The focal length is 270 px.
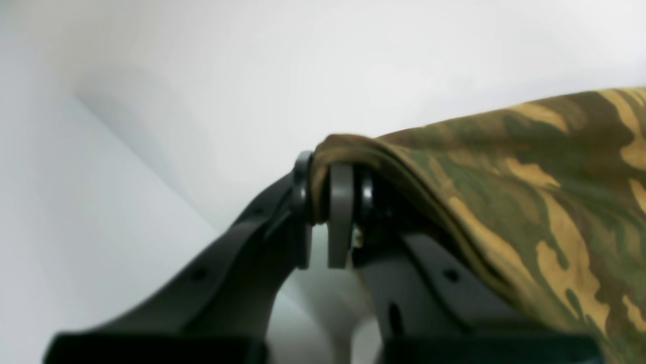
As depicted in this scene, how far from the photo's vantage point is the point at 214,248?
70mm

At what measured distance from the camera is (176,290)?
58mm

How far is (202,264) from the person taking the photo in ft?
0.212

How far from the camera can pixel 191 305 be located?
5.4cm
